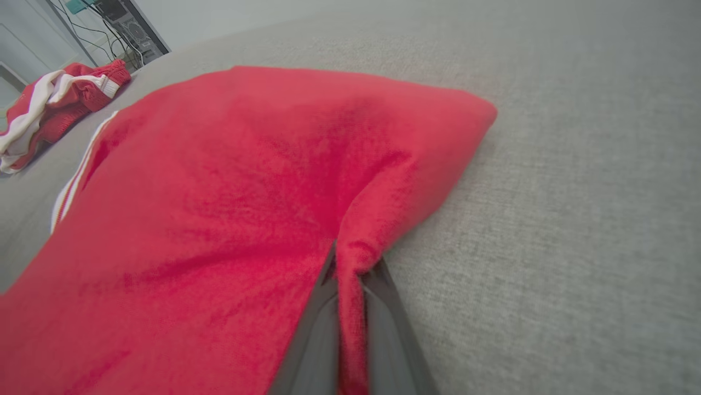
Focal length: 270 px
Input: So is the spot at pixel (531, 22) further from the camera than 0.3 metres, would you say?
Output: nope
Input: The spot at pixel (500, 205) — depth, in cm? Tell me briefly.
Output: From where the picture was taken, the spot at pixel (500, 205) is about 8.2 centimetres away.
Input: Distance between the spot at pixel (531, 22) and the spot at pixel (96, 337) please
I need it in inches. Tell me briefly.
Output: Going straight from the spot at pixel (531, 22) to the spot at pixel (96, 337) covers 9.5 inches.
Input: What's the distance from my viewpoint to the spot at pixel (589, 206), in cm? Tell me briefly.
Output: The spot at pixel (589, 206) has a depth from the camera of 7.3 centimetres.
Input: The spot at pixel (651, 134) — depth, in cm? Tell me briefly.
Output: The z-distance from the camera to the spot at pixel (651, 134) is 7.9 centimetres.
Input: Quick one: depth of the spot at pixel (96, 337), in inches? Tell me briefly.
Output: From the lens, the spot at pixel (96, 337) is about 3.7 inches away.
